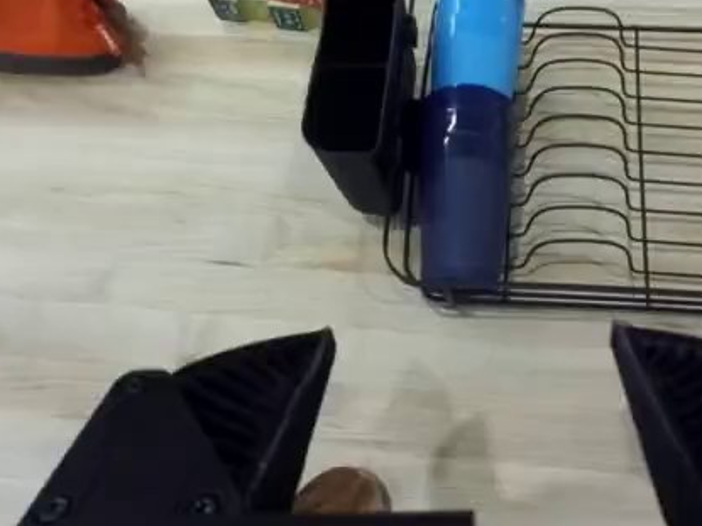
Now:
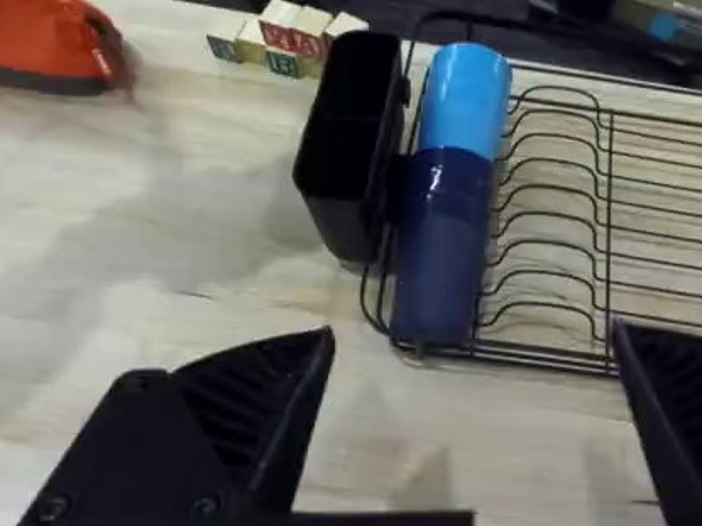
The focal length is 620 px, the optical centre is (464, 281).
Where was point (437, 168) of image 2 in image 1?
[452, 108]
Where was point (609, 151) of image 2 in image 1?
[636, 71]
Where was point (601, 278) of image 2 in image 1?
[636, 207]
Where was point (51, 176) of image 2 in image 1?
[74, 159]
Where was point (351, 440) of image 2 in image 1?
[391, 394]
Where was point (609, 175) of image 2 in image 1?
[638, 96]
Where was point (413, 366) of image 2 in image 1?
[447, 314]
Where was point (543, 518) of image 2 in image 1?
[591, 457]
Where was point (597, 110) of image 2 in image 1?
[620, 28]
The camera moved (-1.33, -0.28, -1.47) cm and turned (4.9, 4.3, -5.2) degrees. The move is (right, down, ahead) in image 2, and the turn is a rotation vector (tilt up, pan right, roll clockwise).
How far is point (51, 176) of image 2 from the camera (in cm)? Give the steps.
Same point in image 1: (74, 159)
Lens distortion: small
With the camera's turn undone = (74, 159) rotated by (-4.9, -4.3, 5.2) degrees = (24, 170)
Shift in x = 24 - 51 = -27 px
Pixels from centre = 24 - 464 = -440 px
Depth = (focal length * move right - pixels from centre * move ahead) / shift = (620 * (-1.33) - (-440) * (-1.47)) / (-27) = (-824.6 - 646.8) / (-27) = -1471.4 / (-27) = 54.5 cm
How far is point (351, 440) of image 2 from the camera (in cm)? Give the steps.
Same point in image 1: (391, 394)
Lens distortion: small
With the camera's turn undone = (391, 394) rotated by (-4.9, -4.3, 5.2) degrees = (329, 442)
Shift in x = 329 - 351 = -22 px
Pixels from centre = 329 - 464 = -135 px
Depth = (focal length * move right - pixels from centre * move ahead) / shift = (620 * (-1.33) - (-135) * (-1.47)) / (-22) = (-824.6 - 198.45) / (-22) = -1023.05 / (-22) = 46.5 cm
